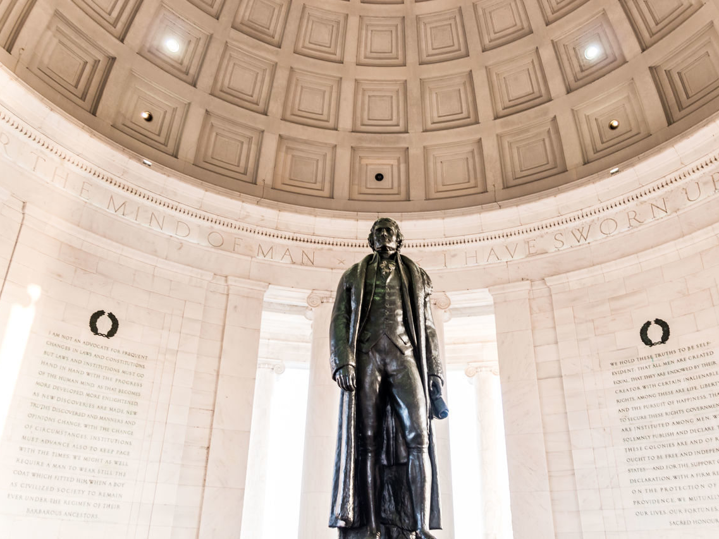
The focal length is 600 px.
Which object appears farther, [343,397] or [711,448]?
[711,448]

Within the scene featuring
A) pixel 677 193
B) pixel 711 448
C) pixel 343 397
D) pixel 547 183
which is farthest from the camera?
pixel 547 183

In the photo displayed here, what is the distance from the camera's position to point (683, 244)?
1168 centimetres

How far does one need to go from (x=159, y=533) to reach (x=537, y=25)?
14.0 m

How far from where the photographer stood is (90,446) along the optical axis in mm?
10881

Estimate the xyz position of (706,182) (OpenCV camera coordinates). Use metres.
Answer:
(6.82, -1.71, 11.66)

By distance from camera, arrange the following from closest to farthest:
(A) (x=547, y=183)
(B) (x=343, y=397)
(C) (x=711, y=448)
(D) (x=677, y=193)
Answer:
(B) (x=343, y=397), (C) (x=711, y=448), (D) (x=677, y=193), (A) (x=547, y=183)

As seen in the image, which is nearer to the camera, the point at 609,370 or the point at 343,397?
the point at 343,397

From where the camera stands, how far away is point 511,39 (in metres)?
15.2

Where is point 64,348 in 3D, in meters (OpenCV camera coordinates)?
(-5.37, 1.44, 11.12)

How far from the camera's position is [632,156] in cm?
1342

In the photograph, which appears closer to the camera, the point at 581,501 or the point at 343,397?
the point at 343,397

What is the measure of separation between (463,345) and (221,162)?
9353 mm

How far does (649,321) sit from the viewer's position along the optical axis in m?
11.8

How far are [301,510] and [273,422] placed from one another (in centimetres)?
763

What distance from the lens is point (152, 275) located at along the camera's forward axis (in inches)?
502

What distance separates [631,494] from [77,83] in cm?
1392

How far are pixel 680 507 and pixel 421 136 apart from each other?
33.5 ft

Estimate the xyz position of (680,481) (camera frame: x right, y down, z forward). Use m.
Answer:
(5.63, 3.73, 10.43)

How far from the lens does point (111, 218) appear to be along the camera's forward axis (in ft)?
41.1

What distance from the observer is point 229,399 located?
12.5 m

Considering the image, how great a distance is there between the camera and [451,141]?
1569 cm

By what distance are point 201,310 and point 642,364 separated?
9.07m
